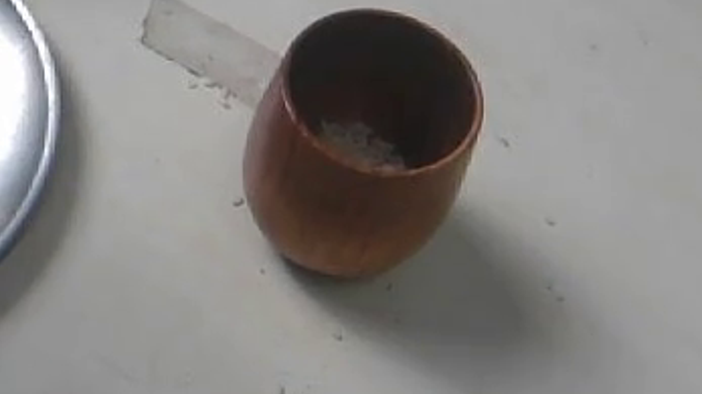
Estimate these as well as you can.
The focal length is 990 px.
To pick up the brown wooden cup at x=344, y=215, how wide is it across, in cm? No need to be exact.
~7 cm
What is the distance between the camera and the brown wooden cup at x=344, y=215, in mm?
~313 mm
